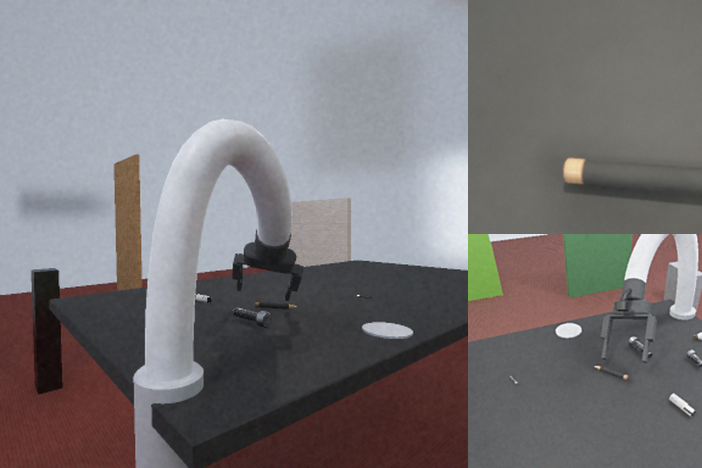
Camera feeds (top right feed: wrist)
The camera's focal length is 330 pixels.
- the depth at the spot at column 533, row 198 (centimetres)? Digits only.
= 17.8
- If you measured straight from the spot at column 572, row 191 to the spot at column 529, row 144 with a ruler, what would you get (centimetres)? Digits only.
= 4.0
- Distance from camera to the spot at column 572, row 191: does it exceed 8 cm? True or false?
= True
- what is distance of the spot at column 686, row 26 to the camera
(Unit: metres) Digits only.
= 0.221
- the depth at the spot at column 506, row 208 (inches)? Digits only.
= 7.0
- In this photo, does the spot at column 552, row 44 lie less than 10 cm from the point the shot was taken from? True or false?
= False
